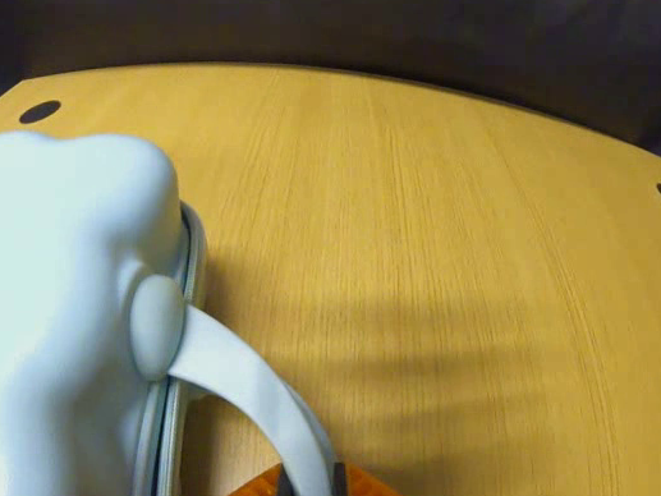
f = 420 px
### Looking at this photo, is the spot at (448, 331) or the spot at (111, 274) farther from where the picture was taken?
The spot at (448, 331)

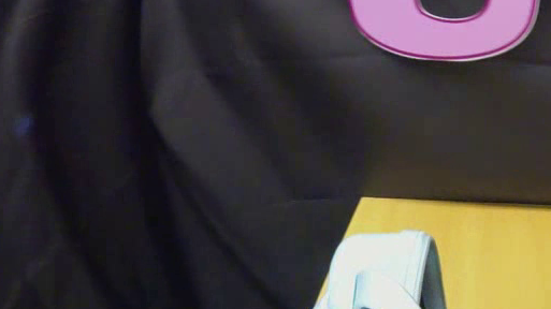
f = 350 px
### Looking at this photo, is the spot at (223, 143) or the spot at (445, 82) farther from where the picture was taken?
The spot at (223, 143)

